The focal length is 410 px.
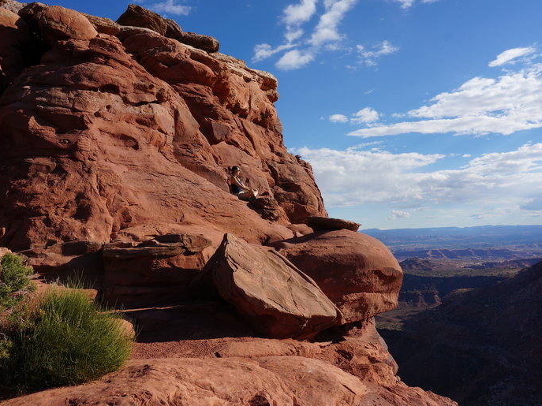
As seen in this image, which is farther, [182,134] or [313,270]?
[182,134]

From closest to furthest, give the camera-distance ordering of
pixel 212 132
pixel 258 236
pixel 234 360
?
pixel 234 360
pixel 258 236
pixel 212 132

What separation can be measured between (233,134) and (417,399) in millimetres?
17254

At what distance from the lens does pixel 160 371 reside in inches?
244

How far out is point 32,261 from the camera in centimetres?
1127

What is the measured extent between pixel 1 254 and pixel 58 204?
3747 millimetres

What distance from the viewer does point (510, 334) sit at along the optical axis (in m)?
62.7

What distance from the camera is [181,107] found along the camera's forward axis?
19658mm

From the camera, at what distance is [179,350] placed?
8.80 m

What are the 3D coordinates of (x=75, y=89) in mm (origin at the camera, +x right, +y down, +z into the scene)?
(-7161, -4156, 15131)

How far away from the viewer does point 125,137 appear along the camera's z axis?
16058mm

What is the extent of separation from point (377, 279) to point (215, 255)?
5606 mm

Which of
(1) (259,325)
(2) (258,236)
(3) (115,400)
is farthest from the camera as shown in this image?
(2) (258,236)

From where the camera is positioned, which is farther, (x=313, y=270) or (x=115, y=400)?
(x=313, y=270)

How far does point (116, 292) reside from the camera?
1126 cm

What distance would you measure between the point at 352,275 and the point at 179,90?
1361 cm

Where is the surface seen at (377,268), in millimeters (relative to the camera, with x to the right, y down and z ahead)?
(3466, 2133, 13512)

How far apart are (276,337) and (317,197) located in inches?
701

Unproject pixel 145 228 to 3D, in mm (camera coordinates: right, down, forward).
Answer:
(-4114, 829, 13555)

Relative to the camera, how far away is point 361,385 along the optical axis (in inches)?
361

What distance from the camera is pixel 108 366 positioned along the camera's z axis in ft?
20.2

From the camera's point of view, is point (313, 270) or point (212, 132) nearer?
point (313, 270)

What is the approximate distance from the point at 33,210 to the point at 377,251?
1108 centimetres
